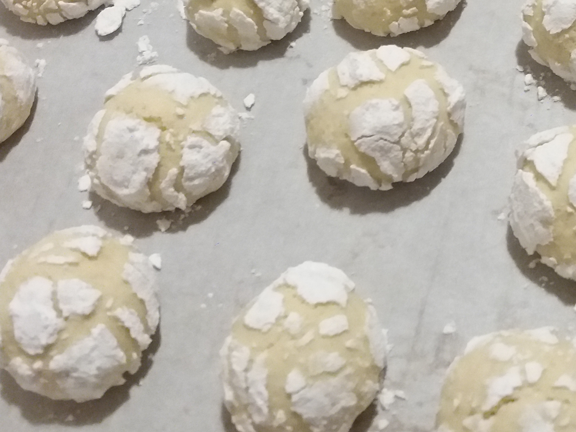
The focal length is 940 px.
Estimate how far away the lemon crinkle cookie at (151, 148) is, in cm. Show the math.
Endpoints: (84, 142), (239, 142)
True size ~ 4.5 cm
Size in the image = 239 - 84 = 155 px
Distance = focal length * true size / size in the image = 940 * 4.5 / 155 = 27.3 cm
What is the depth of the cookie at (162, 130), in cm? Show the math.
Endpoints: (83, 143), (240, 143)
True size ~ 4.6 cm
Size in the image = 240 - 83 = 157 px
Distance = focal length * true size / size in the image = 940 * 4.6 / 157 = 27.5 cm
